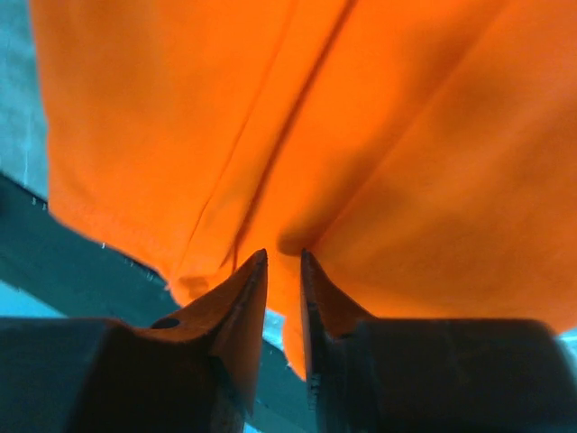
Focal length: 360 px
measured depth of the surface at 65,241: 0.222m.
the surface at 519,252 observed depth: 0.121m.
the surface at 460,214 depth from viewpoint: 0.119m.
